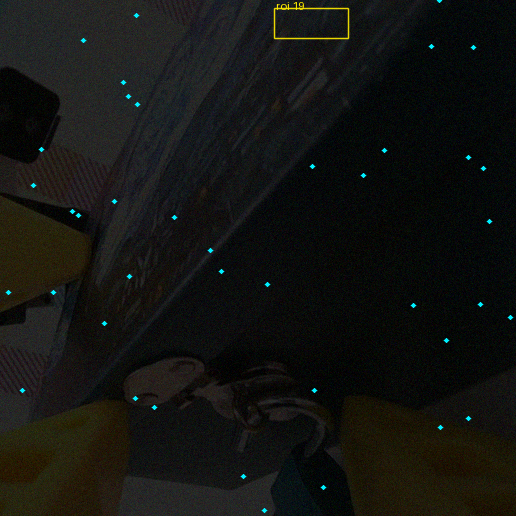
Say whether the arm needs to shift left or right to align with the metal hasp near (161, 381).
left
